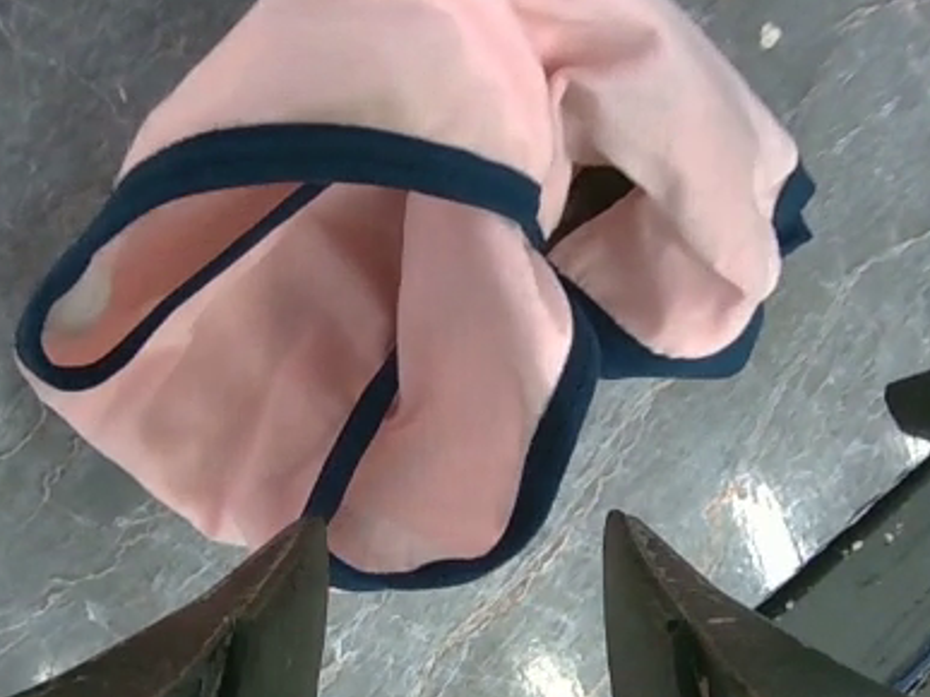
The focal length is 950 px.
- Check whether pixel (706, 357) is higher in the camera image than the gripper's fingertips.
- yes
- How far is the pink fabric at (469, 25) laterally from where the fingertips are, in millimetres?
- 1 millimetre right
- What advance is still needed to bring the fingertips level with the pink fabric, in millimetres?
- 47 millimetres
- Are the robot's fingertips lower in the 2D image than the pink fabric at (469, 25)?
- yes
